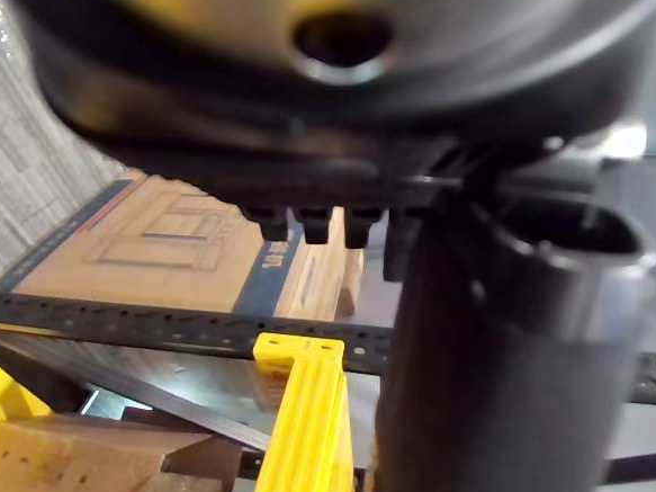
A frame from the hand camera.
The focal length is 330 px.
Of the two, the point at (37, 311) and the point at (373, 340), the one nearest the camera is the point at (373, 340).
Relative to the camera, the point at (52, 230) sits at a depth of 32.9 in.
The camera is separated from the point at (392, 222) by 3.4 in.
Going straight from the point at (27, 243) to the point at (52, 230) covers 2.6 in.
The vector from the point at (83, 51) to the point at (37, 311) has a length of 22.1 in.
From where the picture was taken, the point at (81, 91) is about 1.9 in away.
